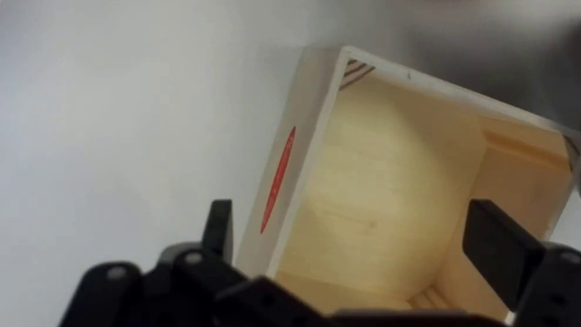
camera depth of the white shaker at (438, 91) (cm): No white shaker in view
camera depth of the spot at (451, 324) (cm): 9
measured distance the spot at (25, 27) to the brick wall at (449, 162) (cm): Not in the image
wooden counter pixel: Not in this picture
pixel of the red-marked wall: (292, 179)
